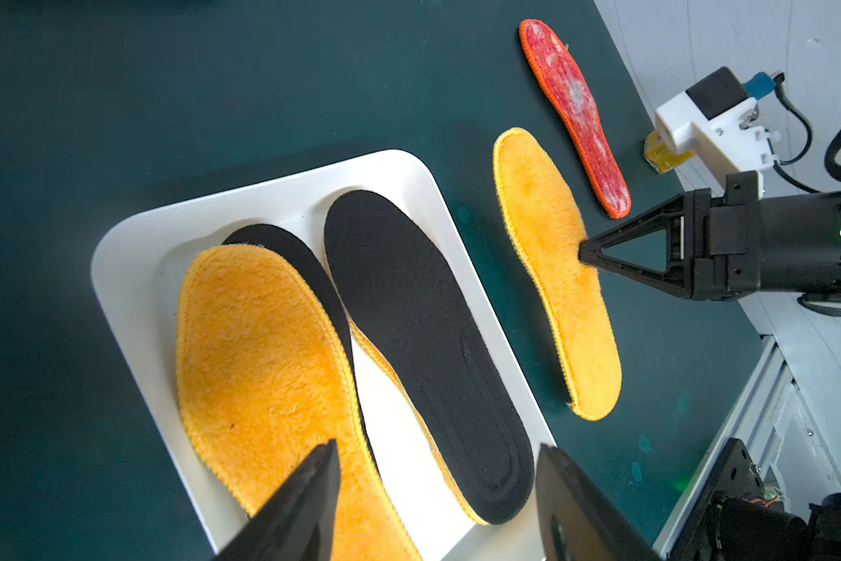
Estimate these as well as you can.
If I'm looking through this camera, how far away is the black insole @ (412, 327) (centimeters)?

21.6 cm.

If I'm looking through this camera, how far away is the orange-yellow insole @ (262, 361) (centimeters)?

17.1 cm.

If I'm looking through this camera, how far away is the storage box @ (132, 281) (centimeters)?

15.7 cm.

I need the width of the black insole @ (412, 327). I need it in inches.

2.6 in.

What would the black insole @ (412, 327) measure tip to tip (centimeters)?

23.2 cm.

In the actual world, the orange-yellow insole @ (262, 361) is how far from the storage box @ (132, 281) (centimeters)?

7.0 cm.

